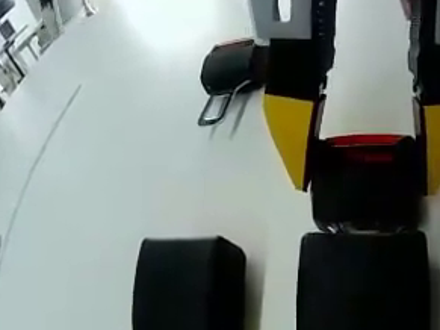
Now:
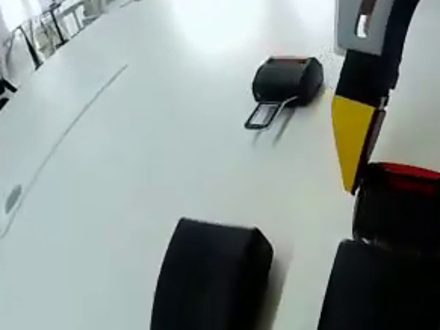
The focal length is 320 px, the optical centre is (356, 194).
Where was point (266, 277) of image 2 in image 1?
[243, 282]
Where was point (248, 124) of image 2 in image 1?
[202, 121]
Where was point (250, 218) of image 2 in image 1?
[212, 225]
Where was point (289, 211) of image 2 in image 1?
[256, 206]
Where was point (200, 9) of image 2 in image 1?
[145, 13]
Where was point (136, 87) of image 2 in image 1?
[92, 106]
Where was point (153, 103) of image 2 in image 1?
[109, 120]
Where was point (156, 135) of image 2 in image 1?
[116, 152]
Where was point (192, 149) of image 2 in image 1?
[151, 159]
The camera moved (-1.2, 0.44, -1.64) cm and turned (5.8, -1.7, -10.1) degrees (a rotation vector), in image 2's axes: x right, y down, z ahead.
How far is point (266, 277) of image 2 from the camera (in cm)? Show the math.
Match in image 1: (243, 282)
Lens distortion: too large to triangulate
Depth ≈ 15.4 cm
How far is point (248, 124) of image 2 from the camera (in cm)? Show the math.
Match in image 1: (202, 121)
Lens distortion: too large to triangulate
Depth ≈ 22.2 cm
